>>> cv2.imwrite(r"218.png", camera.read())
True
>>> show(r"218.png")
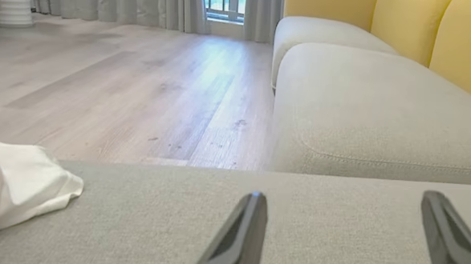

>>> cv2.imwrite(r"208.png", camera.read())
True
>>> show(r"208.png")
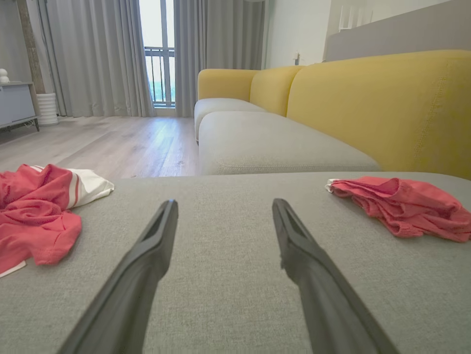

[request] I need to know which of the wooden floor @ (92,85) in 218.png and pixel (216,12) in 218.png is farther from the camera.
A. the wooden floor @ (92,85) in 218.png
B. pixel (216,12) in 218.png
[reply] B.
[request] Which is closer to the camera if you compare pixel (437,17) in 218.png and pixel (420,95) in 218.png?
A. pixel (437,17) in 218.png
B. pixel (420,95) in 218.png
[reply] B.
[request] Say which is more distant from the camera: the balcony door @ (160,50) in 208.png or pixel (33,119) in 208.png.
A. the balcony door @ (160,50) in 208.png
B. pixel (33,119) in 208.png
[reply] A.
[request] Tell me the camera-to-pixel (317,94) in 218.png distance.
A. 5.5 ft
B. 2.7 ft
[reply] B.
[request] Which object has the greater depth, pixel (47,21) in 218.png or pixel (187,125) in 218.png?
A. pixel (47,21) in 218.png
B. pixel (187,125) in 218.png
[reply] A.
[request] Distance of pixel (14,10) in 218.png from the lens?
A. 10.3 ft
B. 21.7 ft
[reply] A.
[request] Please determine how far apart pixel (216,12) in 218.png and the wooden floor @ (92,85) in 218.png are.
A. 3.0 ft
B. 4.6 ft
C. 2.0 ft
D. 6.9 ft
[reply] D.
